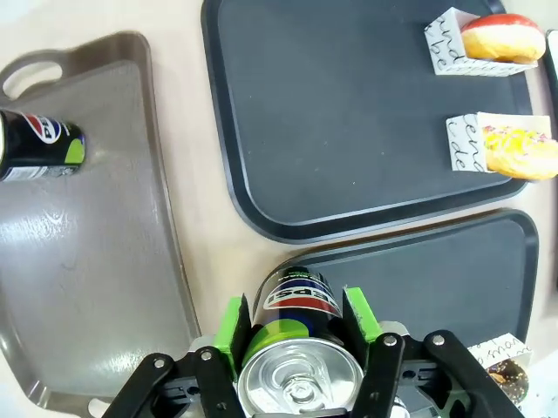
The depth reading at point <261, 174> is 27.0 centimeters.
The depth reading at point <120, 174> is 25.9 centimeters.
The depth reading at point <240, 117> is 26.2 centimeters.
